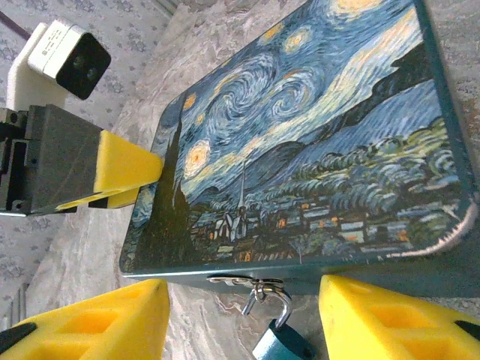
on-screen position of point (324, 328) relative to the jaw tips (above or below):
Below.
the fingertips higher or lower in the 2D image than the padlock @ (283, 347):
Higher.
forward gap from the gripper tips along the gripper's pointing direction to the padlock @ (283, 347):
18 millimeters.
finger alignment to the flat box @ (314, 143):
Right: 25 millimeters and up: 40 millimeters.
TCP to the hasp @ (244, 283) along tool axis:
20 millimeters.
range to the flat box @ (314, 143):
102 millimeters.
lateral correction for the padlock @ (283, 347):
Right: 18 millimeters.
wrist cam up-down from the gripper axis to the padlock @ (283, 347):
Down: 53 millimeters.
